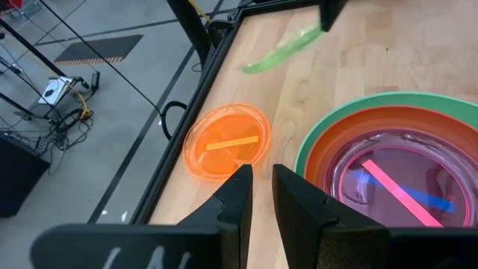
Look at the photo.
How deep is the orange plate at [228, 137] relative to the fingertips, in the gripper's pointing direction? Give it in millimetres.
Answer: I'd say 306 millimetres.
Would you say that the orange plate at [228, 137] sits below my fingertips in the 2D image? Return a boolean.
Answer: False.
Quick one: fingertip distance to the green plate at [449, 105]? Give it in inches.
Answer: 12.6 inches away.
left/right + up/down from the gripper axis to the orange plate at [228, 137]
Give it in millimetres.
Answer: Move 34 millimetres to the left and 92 millimetres down.
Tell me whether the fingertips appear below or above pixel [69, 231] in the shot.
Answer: In the shot, the fingertips are above pixel [69, 231].
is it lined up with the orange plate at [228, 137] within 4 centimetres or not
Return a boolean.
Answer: false
